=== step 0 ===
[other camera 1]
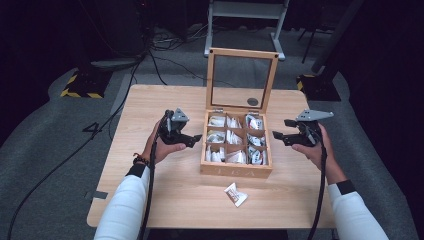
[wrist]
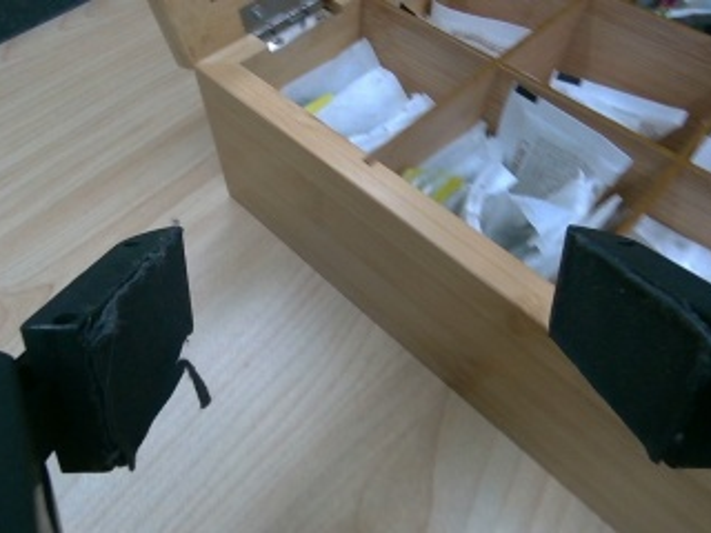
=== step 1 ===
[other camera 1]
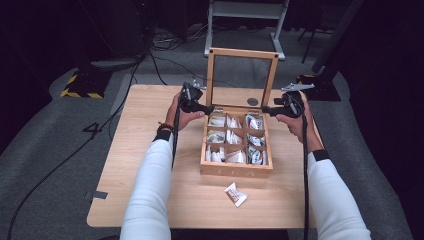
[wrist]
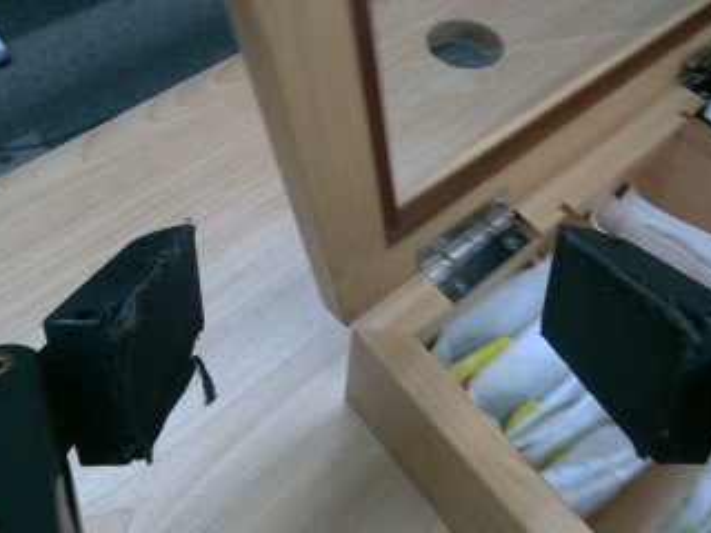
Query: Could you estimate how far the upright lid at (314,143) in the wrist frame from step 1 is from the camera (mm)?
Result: Approx. 97 mm
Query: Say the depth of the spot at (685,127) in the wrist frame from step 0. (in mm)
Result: Approx. 182 mm
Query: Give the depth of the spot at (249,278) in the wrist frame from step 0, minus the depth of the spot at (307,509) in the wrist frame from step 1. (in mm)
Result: 37 mm
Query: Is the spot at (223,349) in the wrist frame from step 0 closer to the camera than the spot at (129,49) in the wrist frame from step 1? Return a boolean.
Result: True
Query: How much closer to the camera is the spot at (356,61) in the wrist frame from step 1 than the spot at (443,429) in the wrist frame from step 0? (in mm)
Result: 90 mm
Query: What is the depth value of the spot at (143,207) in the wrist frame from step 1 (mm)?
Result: Approx. 238 mm
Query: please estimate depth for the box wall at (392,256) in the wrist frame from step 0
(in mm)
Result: Approx. 158 mm
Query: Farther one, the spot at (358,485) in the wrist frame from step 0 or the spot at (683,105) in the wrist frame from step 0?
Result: The spot at (683,105) in the wrist frame from step 0
